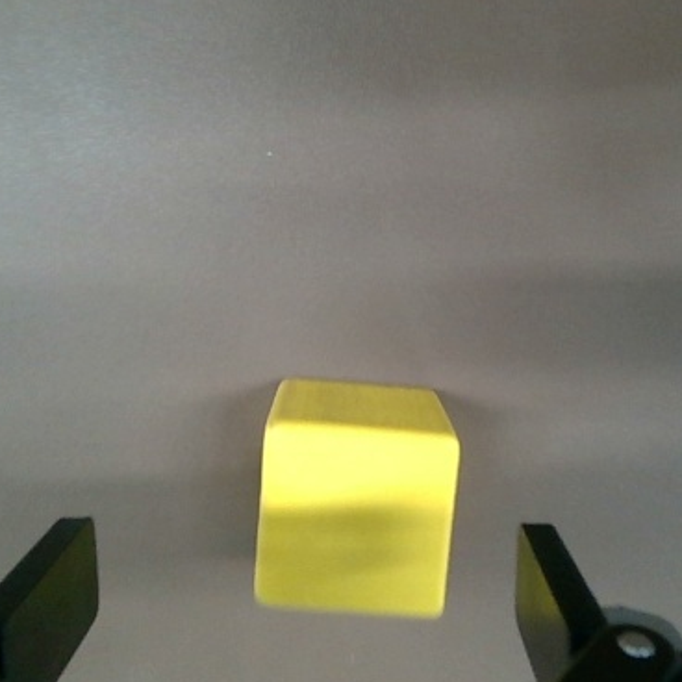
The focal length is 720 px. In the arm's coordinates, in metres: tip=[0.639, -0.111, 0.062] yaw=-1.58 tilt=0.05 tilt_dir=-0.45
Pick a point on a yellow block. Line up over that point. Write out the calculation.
Yellow block: pixel (356, 495)
Going straight down, the gripper lands at: (315, 511)
Error right in the image ≈ 0.010 m
Error up in the image ≈ 0.003 m
Image right, in the arm's axes = (cos(yaw), sin(yaw)) = (cos(-1.58), sin(-1.58)) = (-0.009, -1.000)
Image up, in the arm's axes = (-sin(yaw), cos(yaw)) = (1.000, -0.009)
Move = error right * image right + error up * image up = 0.010 * (-0.009, -1.000) + 0.003 * (1.000, -0.009) = (0.003, -0.010) m
New position = tip + move = (0.639, -0.111) + (0.003, -0.010) = (0.642, -0.121) m
Length of the move = sqrt(0.003^2 + (-0.010)^2) = 0.010 m
Lined up to begin with (within 0.02 m)? 0.010 < 0.02, so yes
